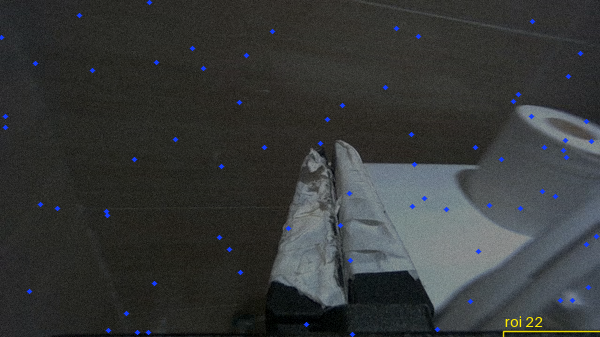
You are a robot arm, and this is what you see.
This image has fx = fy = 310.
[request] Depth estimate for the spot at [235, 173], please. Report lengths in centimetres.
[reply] About 42.9 centimeters
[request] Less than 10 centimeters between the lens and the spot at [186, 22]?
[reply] No
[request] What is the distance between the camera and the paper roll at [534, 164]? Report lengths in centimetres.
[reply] About 26.4 centimeters
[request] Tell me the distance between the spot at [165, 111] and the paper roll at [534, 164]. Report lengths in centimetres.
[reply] About 37.8 centimeters
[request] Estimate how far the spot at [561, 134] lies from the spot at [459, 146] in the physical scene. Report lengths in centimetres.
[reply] About 23.2 centimeters
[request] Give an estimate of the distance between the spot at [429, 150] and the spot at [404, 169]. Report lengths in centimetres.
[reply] About 16.6 centimeters
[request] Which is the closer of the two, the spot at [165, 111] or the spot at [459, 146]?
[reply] The spot at [165, 111]
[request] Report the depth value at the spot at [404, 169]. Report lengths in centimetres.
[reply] About 33.5 centimeters
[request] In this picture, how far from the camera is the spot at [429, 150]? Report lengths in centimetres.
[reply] About 47.4 centimeters
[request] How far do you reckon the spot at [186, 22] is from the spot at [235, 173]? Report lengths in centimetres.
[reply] About 19.9 centimeters
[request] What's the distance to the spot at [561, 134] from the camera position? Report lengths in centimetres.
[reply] About 25.3 centimeters
